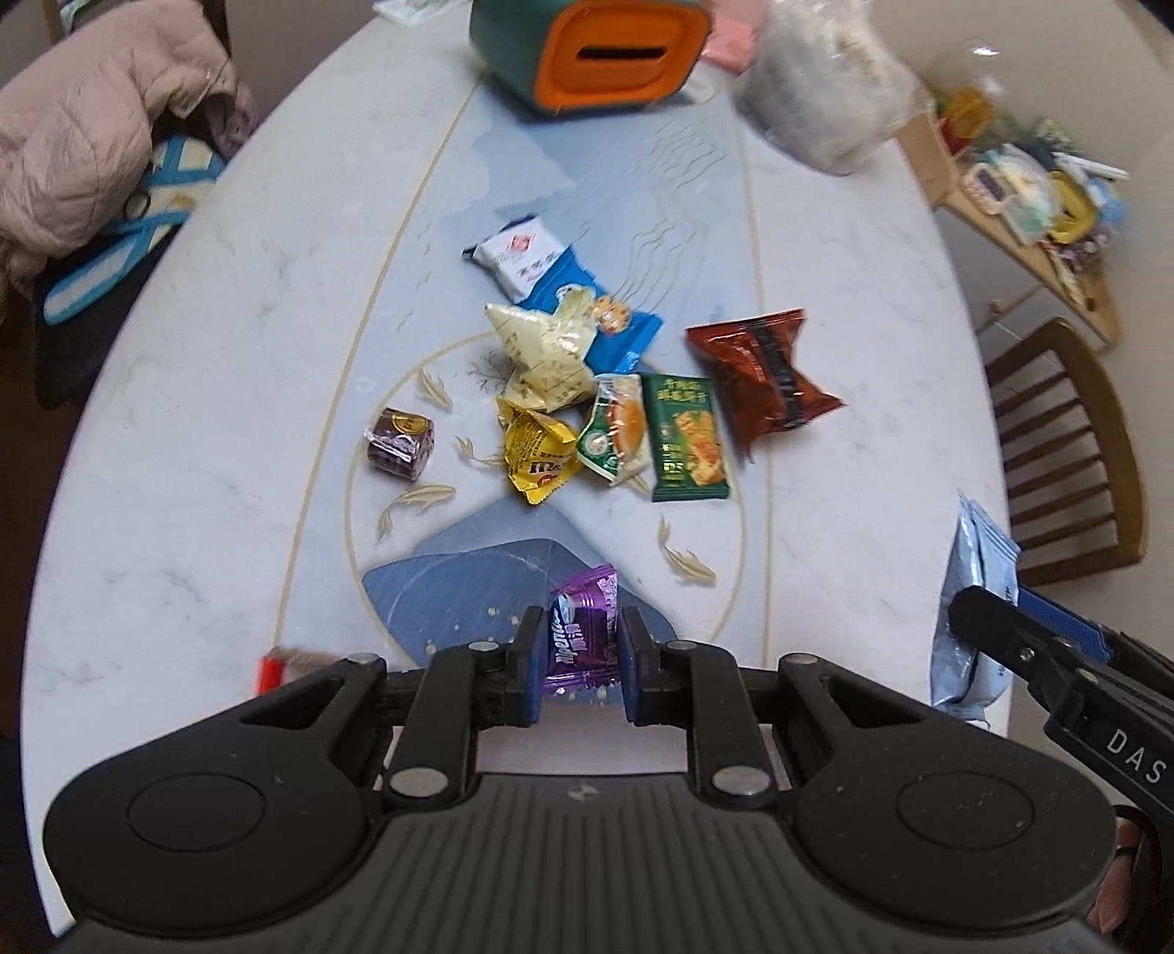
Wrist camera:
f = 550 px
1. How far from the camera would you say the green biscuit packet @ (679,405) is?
14 inches
